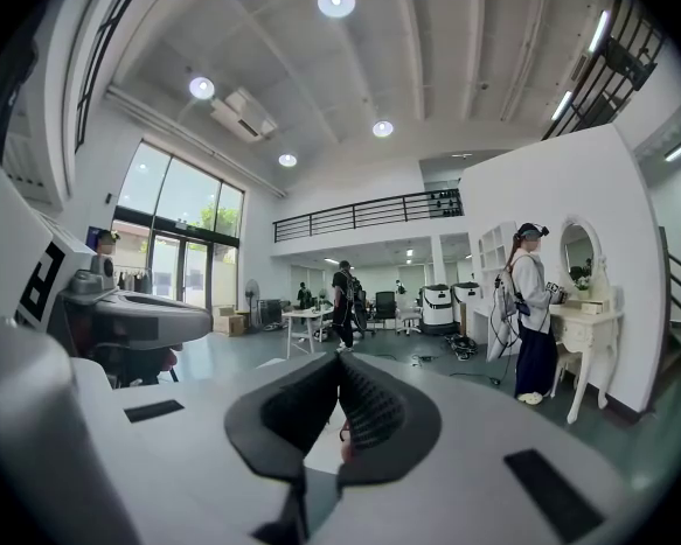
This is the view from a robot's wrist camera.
Prompt: Estimate the camera's range to the surface at (408, 333). (in m) A rough figure will do.
Response: 3.7

Prompt: Does the camera see the surface at (438, 343) from a shorter distance than the surface at (319, 274)?
Response: Yes

Prompt: Guess how far the surface at (499, 252) is from the lens. (in m) A rough figure will do.
Response: 2.2

Prompt: How far does the camera sit from the surface at (283, 162), in m? A rough figure will do.
Response: 4.7

Prompt: Say the depth of the surface at (428, 148). (in m) A rough figure will do.
Response: 4.5

